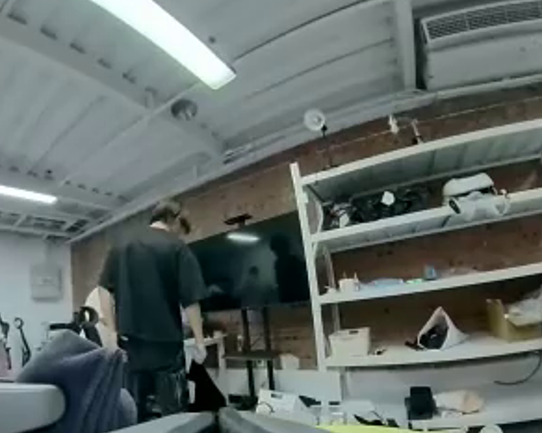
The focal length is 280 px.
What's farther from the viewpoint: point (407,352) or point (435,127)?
point (435,127)
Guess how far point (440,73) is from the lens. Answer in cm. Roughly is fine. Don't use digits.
two hundred twenty-four centimetres
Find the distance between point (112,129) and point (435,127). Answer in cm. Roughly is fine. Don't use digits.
three hundred thirteen centimetres
